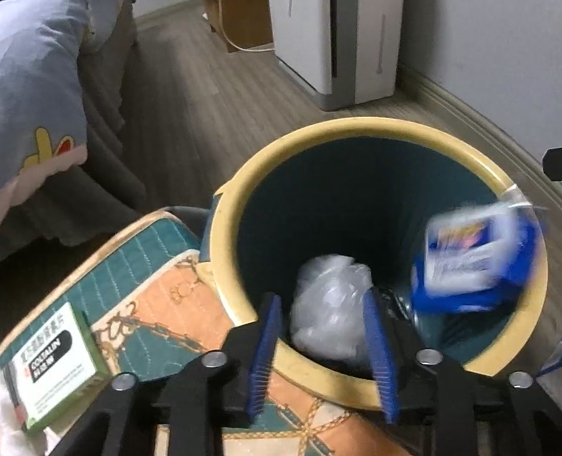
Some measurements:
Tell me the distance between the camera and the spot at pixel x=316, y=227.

Roughly 35.5 centimeters.

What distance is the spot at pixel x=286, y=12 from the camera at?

Roughly 71.4 centimeters.

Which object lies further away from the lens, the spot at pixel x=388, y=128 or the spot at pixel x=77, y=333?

The spot at pixel x=388, y=128.

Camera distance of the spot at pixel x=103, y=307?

Roughly 23.1 centimeters.

